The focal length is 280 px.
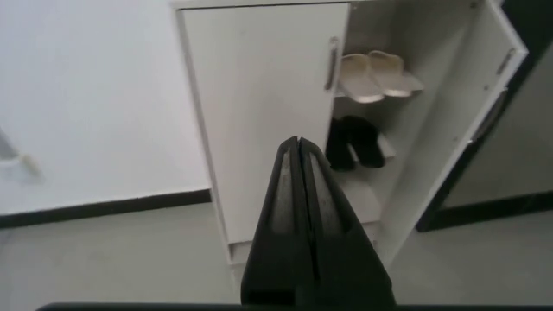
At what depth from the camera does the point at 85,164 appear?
97.0 centimetres

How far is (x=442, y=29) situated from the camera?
0.622m

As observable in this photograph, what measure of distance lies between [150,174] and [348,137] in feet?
2.378

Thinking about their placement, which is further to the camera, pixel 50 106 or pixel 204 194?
pixel 204 194

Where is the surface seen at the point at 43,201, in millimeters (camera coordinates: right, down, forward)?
(-856, 164, 1050)

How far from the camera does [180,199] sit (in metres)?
1.155

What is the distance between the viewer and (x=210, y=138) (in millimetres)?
588

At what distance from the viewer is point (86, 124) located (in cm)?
87.2

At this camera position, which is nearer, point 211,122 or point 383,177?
point 211,122

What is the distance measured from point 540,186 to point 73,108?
1688mm

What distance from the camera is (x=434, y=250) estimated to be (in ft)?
3.564

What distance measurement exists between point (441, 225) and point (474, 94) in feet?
2.405

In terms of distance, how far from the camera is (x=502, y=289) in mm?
992

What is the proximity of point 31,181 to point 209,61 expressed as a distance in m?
0.923

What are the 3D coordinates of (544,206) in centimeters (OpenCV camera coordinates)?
(120.1, 21.7, 122.7)

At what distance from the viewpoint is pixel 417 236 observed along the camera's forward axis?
1.122 metres

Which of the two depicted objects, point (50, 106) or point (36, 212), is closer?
point (50, 106)
